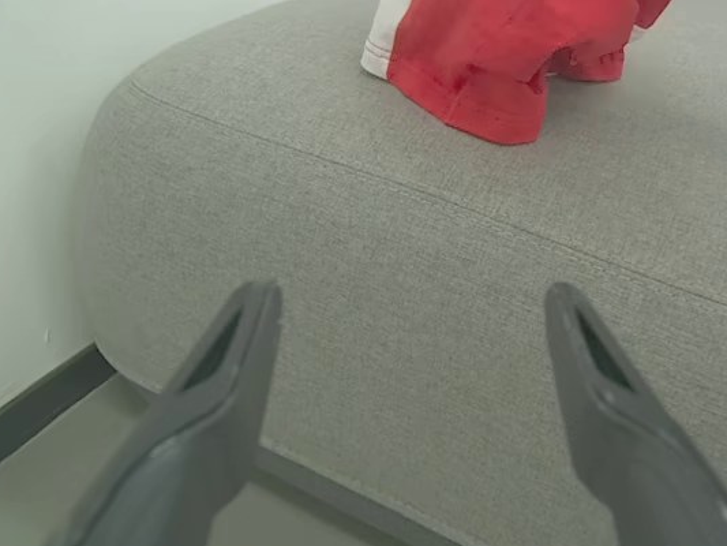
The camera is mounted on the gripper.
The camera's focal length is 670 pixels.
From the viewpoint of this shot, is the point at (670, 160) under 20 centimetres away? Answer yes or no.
no
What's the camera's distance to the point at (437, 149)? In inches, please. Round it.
14 inches
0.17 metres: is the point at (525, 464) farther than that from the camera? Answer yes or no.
yes
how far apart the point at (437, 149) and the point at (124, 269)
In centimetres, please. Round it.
23 centimetres
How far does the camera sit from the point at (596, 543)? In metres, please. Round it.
0.37 metres
